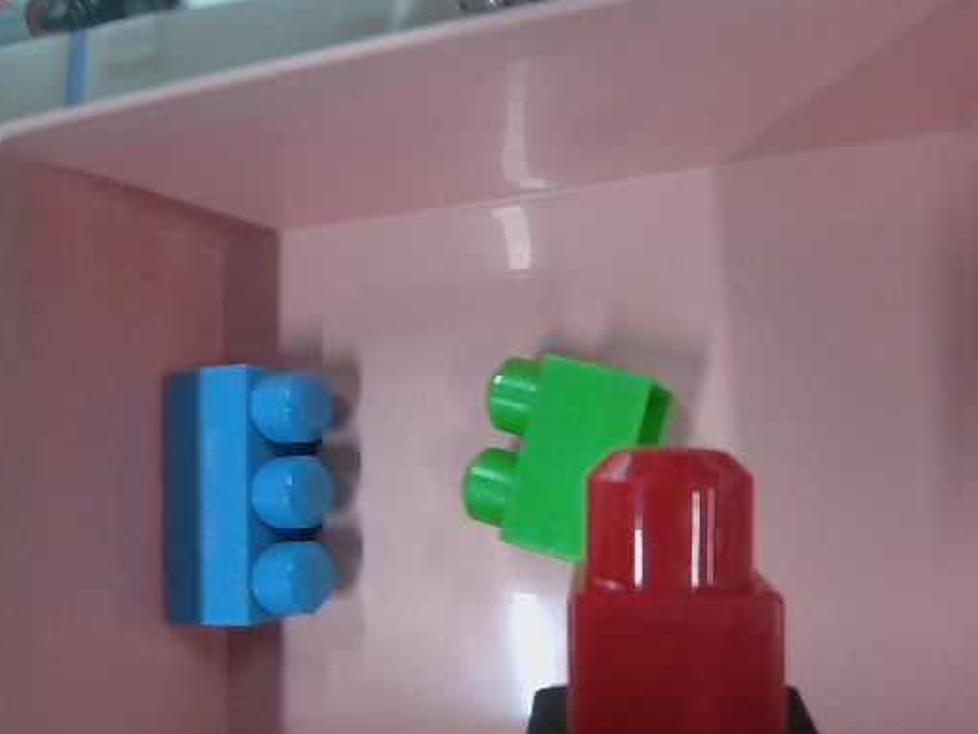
Carrying the blue block at (250, 492) to the green block at (572, 410) means a horizontal move to the right in the frame.
The side of the image the blue block at (250, 492) must move toward to reach the red block at (675, 693) is the right.
depth from camera, the blue block at (250, 492) vs the red block at (675, 693): farther
The blue block at (250, 492) is the target; the vertical direction the red block at (675, 693) needs to travel in the image is up.
For the red block at (675, 693) versus the green block at (572, 410) in the camera frame, the vertical direction is down.
the depth move for the green block at (572, 410) to reach the red block at (675, 693), relative to the camera, is closer
